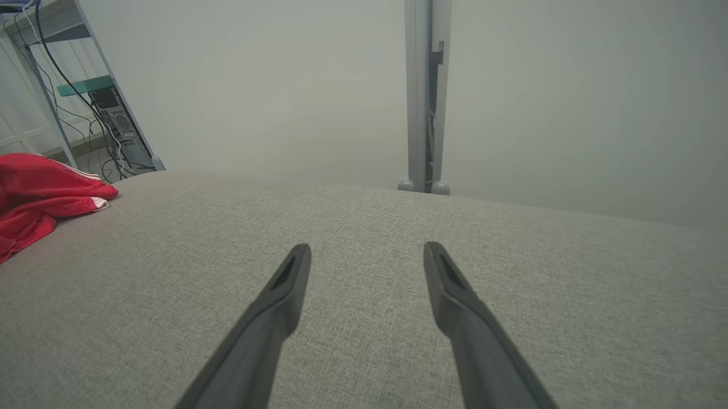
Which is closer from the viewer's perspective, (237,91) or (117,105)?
(237,91)

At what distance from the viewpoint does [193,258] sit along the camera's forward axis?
0.253 meters

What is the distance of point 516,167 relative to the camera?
20.80 inches

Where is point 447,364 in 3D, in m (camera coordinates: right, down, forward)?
(0.046, 0.074, 0.151)

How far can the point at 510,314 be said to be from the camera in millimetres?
173

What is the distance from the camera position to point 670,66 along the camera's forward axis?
358mm

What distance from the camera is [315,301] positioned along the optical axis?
0.196 m

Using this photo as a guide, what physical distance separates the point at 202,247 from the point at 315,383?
18.4 cm

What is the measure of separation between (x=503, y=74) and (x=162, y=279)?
545mm

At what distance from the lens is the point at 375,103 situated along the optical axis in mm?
568

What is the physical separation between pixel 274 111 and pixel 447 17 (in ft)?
1.406

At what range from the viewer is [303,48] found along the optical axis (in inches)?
22.12

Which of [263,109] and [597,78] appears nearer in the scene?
[597,78]

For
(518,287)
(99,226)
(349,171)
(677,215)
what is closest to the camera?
(518,287)

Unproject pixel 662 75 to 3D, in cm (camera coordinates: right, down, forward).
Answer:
(42.1, -21.5, 36.7)

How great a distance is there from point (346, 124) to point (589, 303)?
0.556 metres

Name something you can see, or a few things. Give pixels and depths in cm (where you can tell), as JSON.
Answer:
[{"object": "garment", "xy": [39, 193]}, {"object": "grey post", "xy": [423, 96], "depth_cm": 52.8}]

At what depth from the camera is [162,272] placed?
9.47 inches
